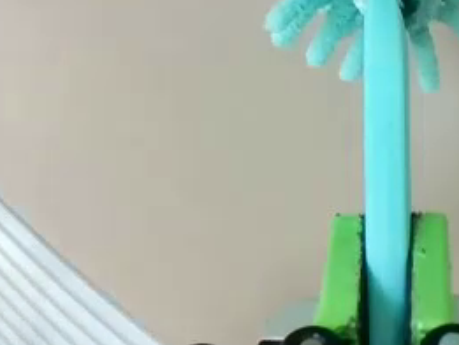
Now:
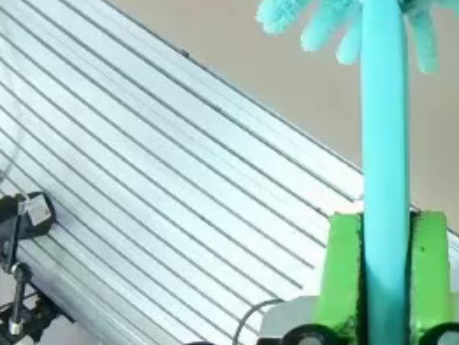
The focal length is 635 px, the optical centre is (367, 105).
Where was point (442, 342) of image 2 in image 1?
on the gripper
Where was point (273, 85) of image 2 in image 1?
[66, 140]
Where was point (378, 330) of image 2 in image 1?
moved
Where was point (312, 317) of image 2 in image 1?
on the gripper
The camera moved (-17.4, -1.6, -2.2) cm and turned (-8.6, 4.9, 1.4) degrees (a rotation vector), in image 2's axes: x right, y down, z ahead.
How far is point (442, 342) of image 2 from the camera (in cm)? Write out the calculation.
Match in image 1: it moves with the camera, so can't triangulate
Depth by eye ≈ 10.0 cm
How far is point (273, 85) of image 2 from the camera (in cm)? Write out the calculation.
Match in image 1: (66, 140)
Lens distortion: too large to triangulate
Depth by eye ≈ 39.4 cm
